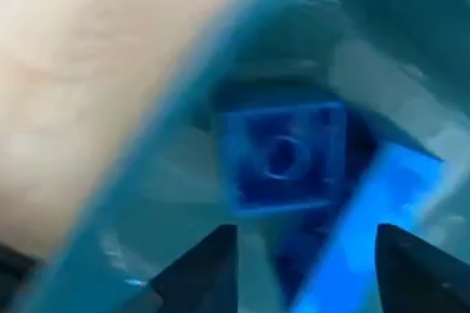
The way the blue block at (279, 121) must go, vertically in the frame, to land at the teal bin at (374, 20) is up.
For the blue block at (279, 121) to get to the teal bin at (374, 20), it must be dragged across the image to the right.
